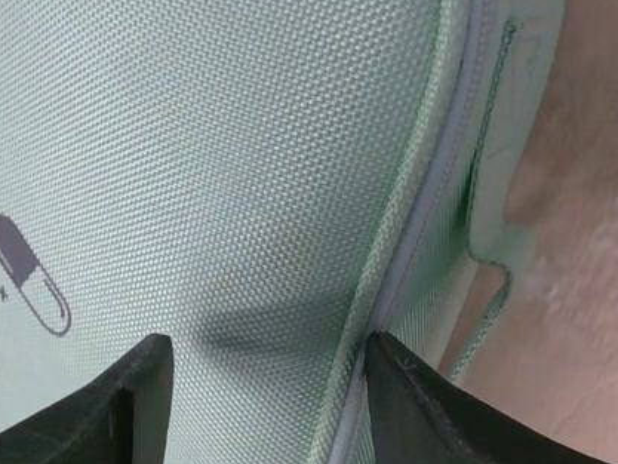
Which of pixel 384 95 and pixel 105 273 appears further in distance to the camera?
pixel 105 273

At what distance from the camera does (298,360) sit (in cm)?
14.5

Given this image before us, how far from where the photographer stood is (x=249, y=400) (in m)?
0.154

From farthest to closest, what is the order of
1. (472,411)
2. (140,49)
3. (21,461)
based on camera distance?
(140,49) → (472,411) → (21,461)

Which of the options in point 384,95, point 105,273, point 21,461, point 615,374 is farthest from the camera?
point 615,374

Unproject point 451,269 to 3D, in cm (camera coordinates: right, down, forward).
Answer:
(3.4, 0.9, 15.6)

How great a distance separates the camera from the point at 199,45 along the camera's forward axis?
133 mm

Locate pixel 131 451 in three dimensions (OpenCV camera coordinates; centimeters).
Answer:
(-2.8, 3.5, 9.9)

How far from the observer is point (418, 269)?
137 millimetres

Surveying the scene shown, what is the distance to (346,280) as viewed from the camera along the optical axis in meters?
0.134

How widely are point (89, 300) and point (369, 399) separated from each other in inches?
3.32

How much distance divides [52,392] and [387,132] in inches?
5.70

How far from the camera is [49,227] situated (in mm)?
175

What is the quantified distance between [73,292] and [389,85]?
0.360 feet

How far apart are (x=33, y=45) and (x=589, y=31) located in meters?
0.149

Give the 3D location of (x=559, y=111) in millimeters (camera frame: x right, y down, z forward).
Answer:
(74, -35, 197)

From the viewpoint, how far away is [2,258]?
0.638 ft

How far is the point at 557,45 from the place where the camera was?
0.192 metres

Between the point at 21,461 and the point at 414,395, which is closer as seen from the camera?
the point at 21,461

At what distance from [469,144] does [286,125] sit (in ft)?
0.117

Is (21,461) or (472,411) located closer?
(21,461)

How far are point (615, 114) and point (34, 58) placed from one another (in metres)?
0.159

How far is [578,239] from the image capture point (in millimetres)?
204
